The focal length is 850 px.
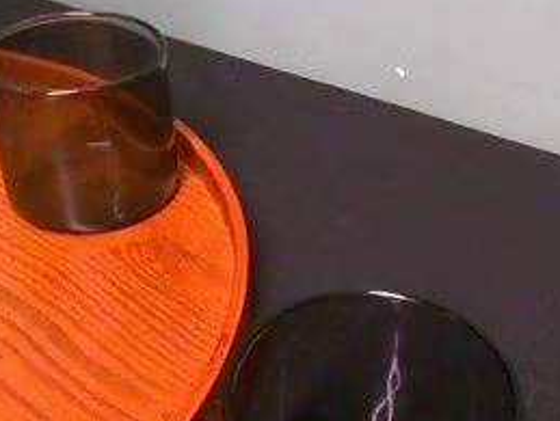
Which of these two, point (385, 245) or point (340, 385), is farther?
point (385, 245)

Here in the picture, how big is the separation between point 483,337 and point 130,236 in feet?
0.535

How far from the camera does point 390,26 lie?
1.352 feet

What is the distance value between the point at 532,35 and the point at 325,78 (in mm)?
117

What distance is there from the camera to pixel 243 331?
27.3cm

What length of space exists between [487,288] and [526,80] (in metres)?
0.125

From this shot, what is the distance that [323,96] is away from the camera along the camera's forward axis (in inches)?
16.79

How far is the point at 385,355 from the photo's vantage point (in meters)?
0.224

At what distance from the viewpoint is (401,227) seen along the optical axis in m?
0.333

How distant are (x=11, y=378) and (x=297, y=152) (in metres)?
0.166

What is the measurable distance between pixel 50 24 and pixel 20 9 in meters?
0.197

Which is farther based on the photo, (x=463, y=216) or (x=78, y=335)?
(x=463, y=216)

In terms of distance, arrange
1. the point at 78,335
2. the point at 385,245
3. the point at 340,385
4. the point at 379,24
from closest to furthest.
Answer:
the point at 340,385
the point at 78,335
the point at 385,245
the point at 379,24

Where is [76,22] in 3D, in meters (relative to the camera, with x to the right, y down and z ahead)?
(-0.077, -0.071, 0.340)

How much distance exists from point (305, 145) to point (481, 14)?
0.098 m

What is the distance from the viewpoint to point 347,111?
413mm

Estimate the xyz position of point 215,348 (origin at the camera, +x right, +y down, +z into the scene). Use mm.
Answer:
(-20, 45, 275)

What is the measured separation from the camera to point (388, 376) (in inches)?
8.96

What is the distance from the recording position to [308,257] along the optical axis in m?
0.318

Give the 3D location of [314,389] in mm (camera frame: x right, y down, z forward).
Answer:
(10, 49, 228)

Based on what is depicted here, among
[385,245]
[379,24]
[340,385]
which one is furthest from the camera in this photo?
[379,24]

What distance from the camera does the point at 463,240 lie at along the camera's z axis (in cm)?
32.4

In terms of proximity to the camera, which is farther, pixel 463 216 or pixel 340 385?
pixel 463 216
